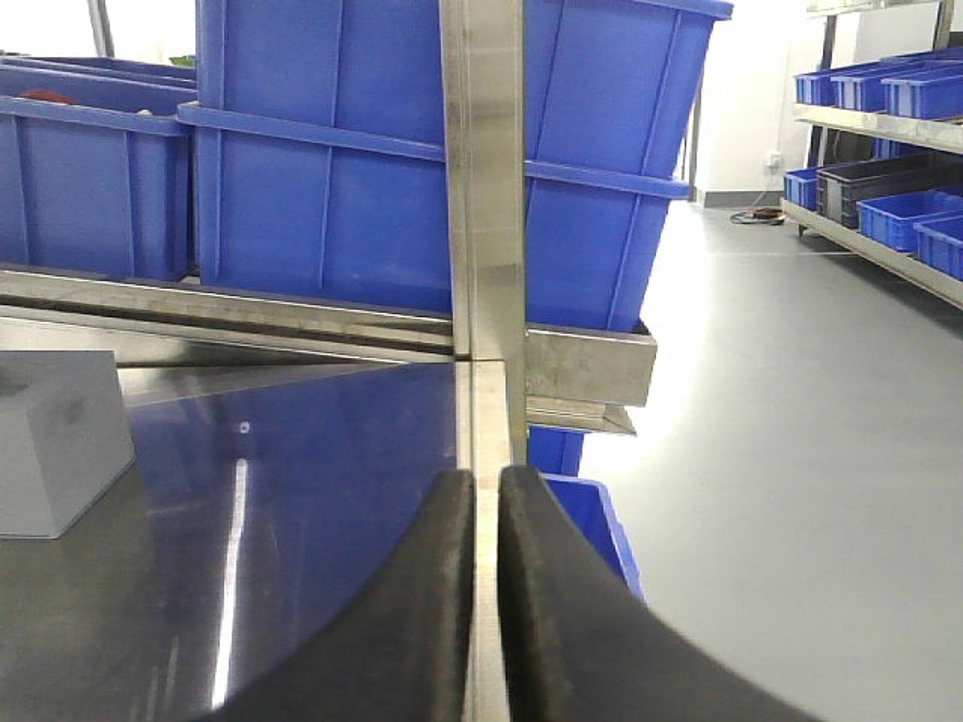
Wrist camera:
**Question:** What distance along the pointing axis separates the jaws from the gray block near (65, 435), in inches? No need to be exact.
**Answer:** 11 in.

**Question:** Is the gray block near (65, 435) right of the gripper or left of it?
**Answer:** Left.

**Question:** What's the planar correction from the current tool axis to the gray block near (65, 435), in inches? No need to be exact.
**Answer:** Left by 9 in; down by 5 in.

